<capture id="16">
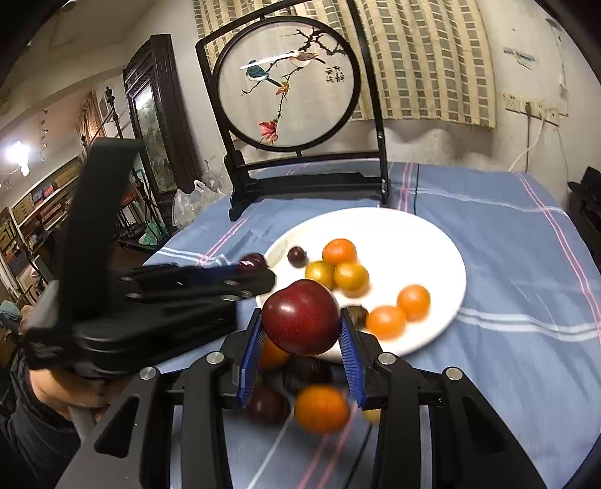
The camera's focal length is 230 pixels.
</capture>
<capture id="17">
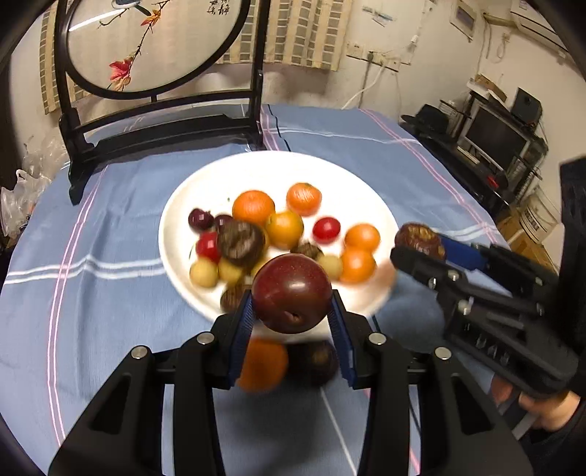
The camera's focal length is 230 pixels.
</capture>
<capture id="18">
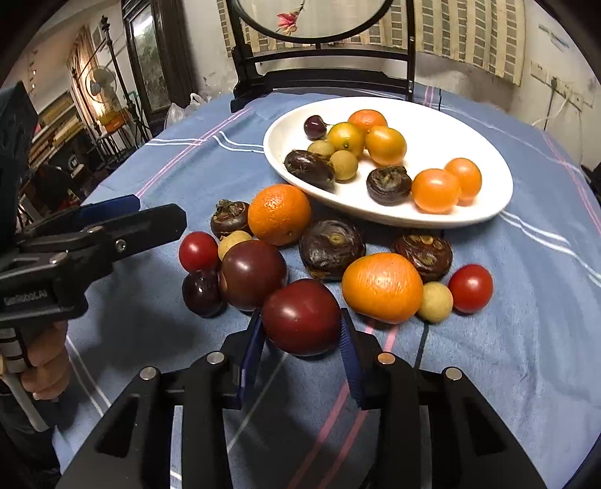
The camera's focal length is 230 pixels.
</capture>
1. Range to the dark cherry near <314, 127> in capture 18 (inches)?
About 9.0 in.
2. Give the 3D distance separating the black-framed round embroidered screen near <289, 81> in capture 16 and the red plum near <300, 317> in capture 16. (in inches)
About 17.2 in.
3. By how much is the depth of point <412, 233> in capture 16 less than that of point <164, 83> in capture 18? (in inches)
27.4 in.
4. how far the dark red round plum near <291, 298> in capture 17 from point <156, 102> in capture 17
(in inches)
About 14.3 in.
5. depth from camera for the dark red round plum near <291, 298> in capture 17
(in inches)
About 3.9 in.
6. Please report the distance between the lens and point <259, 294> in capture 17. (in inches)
About 4.1 in.
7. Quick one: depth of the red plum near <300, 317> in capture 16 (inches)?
About 3.9 in.
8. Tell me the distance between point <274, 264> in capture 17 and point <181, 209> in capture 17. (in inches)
About 6.6 in.
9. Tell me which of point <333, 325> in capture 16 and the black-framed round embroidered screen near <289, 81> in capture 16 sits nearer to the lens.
Point <333, 325> in capture 16.
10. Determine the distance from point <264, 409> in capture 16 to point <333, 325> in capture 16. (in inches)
About 4.7 in.
